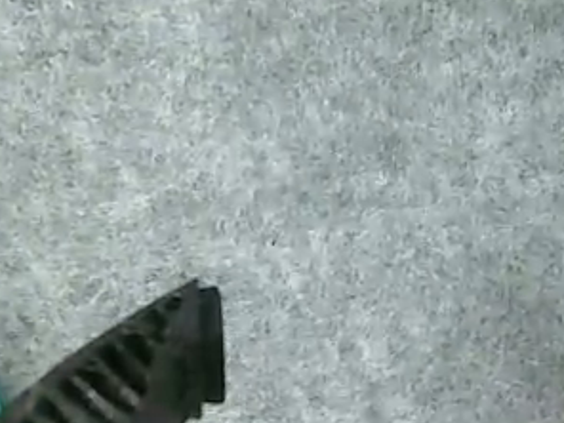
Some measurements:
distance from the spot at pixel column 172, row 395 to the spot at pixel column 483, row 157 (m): 0.097
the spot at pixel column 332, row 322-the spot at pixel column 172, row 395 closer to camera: spot at pixel column 172, row 395
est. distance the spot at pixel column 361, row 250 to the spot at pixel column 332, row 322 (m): 0.018
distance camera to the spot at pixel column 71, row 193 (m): 0.193
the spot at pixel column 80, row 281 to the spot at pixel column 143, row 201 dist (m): 0.024
